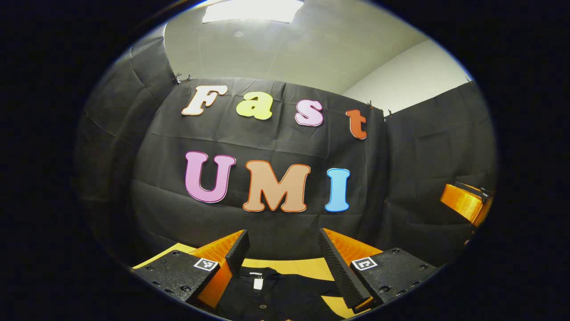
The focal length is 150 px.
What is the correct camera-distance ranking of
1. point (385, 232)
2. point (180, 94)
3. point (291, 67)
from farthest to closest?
point (291, 67)
point (180, 94)
point (385, 232)

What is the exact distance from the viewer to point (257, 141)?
0.74 m

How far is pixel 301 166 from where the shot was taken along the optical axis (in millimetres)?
721

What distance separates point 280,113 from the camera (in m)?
0.80

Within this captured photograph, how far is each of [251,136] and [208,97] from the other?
1.576 ft

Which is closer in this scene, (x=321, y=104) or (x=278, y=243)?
(x=278, y=243)

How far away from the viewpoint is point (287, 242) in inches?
24.02

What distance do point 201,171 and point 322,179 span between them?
25.13 inches

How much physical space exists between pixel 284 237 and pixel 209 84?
125.0cm

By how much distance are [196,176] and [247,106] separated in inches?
21.57

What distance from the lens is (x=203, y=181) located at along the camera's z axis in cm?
62.2

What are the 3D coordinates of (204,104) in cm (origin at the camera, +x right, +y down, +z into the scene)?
(-53.0, -42.8, 75.0)

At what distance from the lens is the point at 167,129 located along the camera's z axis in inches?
25.33

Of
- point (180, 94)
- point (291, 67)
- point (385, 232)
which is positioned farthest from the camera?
point (291, 67)

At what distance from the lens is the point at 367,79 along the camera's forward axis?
1493 millimetres

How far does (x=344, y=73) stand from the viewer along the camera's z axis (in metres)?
1.64

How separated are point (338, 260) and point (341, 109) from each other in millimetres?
997

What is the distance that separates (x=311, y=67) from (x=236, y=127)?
5.811 ft

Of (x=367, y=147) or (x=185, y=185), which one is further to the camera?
(x=367, y=147)

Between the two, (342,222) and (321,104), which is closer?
(342,222)

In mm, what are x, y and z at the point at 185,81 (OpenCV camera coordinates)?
(-825, -763, 771)

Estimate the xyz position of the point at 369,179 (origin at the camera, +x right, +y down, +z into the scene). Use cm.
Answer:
(48.3, 11.4, 69.7)

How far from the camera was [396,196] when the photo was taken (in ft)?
1.93
